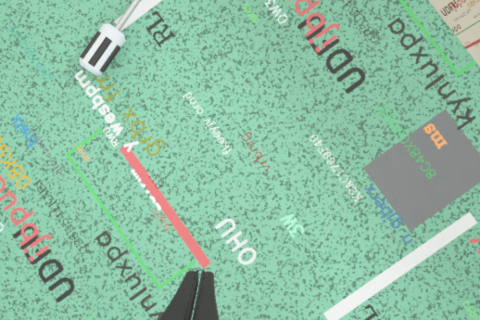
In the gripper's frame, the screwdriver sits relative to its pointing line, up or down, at 10.1 cm up.
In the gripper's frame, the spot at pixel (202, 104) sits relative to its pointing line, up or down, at 5.0 cm up.
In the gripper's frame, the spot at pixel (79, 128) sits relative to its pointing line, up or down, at 2.9 cm up.
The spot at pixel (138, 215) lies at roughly 32.4 cm from the camera.
